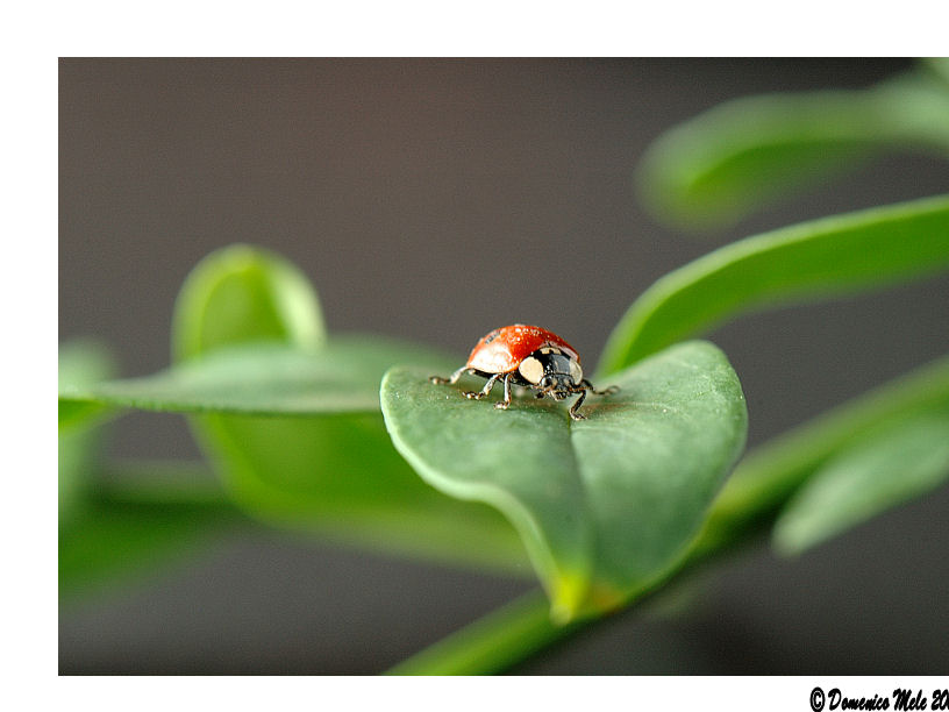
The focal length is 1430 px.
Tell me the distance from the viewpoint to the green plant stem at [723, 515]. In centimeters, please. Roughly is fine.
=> 7
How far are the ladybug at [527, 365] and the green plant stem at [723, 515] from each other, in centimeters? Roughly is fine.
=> 2
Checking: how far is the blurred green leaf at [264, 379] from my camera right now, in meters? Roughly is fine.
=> 0.06
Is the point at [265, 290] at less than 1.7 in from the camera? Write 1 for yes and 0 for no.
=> 0
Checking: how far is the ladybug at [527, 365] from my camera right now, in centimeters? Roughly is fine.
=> 6
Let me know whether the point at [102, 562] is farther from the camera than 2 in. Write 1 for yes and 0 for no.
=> 1
